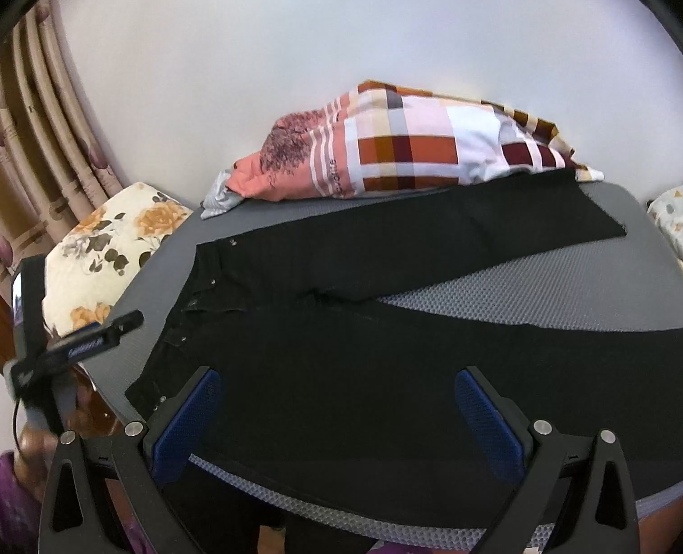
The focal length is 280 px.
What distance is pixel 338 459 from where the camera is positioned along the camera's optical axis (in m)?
0.20

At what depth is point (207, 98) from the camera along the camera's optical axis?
583 millimetres

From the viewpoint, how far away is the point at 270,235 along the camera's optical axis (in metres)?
0.47

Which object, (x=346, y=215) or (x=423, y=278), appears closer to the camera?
(x=423, y=278)

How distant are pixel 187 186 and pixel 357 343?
2.898ft

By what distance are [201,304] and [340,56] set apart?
1.869 feet

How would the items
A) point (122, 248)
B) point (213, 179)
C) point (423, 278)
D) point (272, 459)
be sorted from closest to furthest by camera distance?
point (272, 459) → point (423, 278) → point (122, 248) → point (213, 179)

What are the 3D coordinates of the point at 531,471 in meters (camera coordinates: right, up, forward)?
(0.049, -0.049, 0.045)

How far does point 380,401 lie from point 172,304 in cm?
41.4

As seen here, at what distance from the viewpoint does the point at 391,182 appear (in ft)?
1.48

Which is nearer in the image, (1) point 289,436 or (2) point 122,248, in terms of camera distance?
(1) point 289,436

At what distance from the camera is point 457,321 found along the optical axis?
267mm

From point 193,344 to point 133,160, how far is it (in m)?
0.96

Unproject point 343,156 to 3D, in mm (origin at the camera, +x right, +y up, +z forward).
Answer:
(5, 212, 455)

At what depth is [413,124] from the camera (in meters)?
0.41

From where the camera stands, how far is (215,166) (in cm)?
75.4

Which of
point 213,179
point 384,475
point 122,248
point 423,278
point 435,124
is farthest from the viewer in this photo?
point 213,179

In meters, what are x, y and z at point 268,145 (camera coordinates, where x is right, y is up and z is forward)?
(-0.161, 0.295, 0.552)

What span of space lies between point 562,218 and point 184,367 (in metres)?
0.58

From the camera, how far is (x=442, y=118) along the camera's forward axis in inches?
15.93

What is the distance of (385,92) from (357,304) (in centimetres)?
42.9

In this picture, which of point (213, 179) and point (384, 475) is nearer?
point (384, 475)

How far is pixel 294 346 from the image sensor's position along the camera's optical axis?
286mm
